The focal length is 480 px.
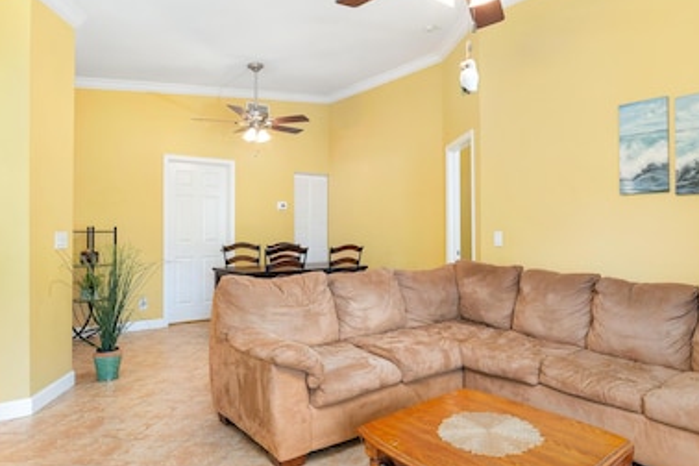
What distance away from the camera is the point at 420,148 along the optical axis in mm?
5316

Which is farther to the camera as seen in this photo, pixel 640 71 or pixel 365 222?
pixel 365 222

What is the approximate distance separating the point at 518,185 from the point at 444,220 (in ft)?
4.07

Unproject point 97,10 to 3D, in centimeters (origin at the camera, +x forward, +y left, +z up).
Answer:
(414, 203, 182)

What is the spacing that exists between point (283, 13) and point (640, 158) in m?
3.06

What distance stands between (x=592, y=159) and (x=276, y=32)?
306 centimetres

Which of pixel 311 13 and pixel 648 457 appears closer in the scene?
pixel 648 457

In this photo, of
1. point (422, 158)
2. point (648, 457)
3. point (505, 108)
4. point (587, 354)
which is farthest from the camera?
point (422, 158)

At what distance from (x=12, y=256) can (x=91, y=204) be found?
2.63 metres

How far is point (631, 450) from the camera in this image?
5.74 ft

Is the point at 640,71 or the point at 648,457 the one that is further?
the point at 640,71

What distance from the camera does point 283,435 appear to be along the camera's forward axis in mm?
2541

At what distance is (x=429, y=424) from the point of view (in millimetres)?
2034

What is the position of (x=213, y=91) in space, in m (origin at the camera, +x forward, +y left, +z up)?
(6.46, 1.72, 1.85)

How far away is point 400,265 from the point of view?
568 centimetres

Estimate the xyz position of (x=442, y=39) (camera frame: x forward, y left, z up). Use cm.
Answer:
(470, -96, 193)

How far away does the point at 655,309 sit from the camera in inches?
104

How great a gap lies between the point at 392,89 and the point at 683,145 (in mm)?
3531

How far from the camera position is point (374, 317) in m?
3.48

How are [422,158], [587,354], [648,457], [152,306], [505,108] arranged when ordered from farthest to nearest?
[152,306]
[422,158]
[505,108]
[587,354]
[648,457]

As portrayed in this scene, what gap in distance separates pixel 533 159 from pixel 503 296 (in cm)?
111

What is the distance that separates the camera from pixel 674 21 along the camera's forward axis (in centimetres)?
279

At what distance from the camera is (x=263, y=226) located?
6.76 m
